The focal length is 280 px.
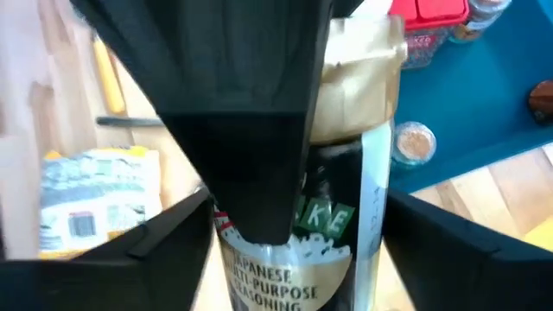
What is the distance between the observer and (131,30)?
0.142 ft

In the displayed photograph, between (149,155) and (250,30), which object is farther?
(149,155)

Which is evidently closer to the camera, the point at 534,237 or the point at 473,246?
the point at 473,246

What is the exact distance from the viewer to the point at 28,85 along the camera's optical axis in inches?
14.34

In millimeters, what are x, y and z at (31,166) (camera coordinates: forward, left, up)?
(343, 300, -16)

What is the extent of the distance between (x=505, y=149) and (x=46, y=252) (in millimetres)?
464

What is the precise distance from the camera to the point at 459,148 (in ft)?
0.929

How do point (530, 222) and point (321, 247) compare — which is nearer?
point (321, 247)

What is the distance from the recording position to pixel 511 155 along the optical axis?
0.225 m

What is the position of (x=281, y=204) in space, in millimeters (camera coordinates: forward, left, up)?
(62, -1, -11)

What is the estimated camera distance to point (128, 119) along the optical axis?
33.5cm

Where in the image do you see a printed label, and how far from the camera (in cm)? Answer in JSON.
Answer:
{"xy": [294, 276], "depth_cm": 8.0}

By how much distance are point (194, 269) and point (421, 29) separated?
25.3 cm

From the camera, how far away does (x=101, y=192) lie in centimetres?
28.1

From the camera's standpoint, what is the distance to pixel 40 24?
37.9 centimetres

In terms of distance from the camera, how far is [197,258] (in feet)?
0.283

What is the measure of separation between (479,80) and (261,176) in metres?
0.331

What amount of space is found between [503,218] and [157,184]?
0.353 m
